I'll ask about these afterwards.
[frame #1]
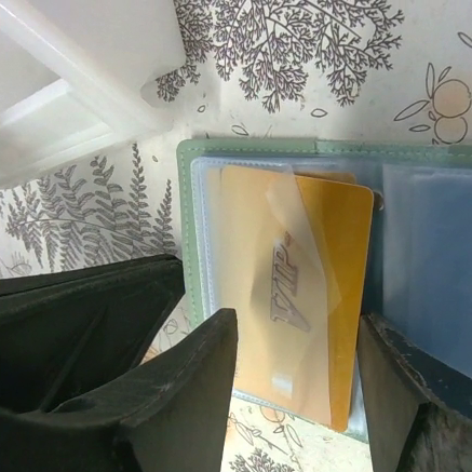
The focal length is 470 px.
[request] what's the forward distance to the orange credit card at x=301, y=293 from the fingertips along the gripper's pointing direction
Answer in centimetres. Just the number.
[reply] 0.8
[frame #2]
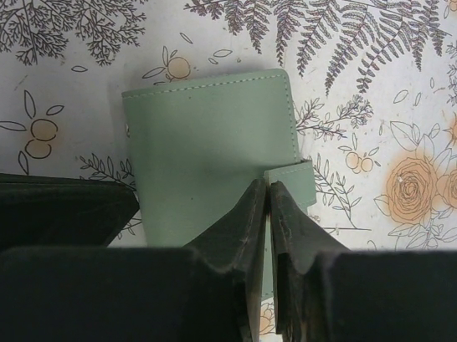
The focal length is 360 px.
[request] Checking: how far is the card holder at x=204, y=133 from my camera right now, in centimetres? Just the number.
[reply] 15.1
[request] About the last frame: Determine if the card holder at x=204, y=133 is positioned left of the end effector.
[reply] Yes
